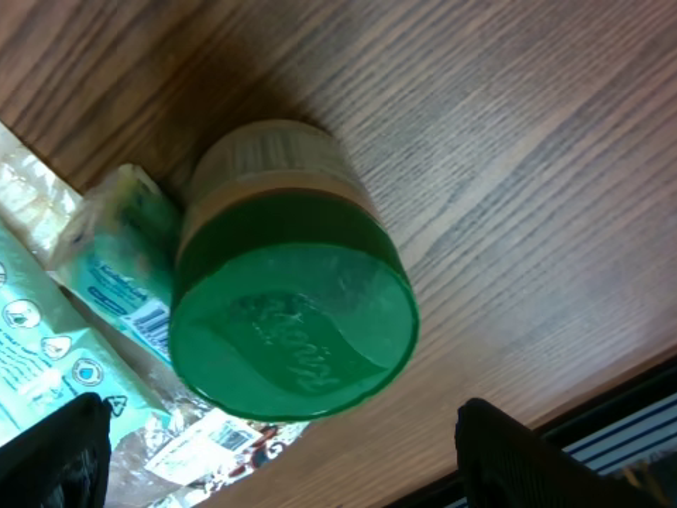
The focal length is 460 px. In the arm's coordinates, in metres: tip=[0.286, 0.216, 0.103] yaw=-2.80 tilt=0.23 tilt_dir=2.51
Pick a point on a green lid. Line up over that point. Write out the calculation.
Green lid: pixel (295, 319)
Going straight down, the gripper lands at: (280, 329)
Offset right in the image ~ 0.004 m
Offset up in the image ~ 0.003 m
Image right, in the arm's axes = (cos(yaw), sin(yaw)) = (cos(-2.80), sin(-2.80)) = (-0.942, -0.335)
Image up, in the arm's axes = (-sin(yaw), cos(yaw)) = (0.335, -0.942)
Move = offset right * image right + offset up * image up = 0.004 * (-0.942, -0.335) + 0.003 * (0.335, -0.942) = (-0.003, -0.004) m
Target = tip + move = (0.286, 0.216) + (-0.003, -0.004) = (0.283, 0.212) m
Distance to move = sqrt((-0.003)**2 + (-0.004)**2) = 0.005 m
Already lined up (within 0.02 m)? 0.005 < 0.02, so yes
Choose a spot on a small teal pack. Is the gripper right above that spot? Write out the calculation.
Small teal pack: pixel (110, 261)
Going straight down, the gripper lands at: (280, 329)
Offset right in the image ~ -0.048 m
Offset up in the image ~ 0.002 m
Image right, in the arm's axes = (cos(yaw), sin(yaw)) = (cos(-2.80), sin(-2.80)) = (-0.942, -0.335)
Image up, in the arm's axes = (-sin(yaw), cos(yaw)) = (0.335, -0.942)
Move = offset right * image right + offset up * image up = -0.048 * (-0.942, -0.335) + 0.002 * (0.335, -0.942) = (0.046, 0.014) m
Target = tip + move = (0.286, 0.216) + (0.046, 0.014) = (0.332, 0.230) m
Distance to move = sqrt(0.046**2 + 0.014**2) = 0.048 m
Lined up (within 0.02 m)? 0.048 >= 0.02, so no
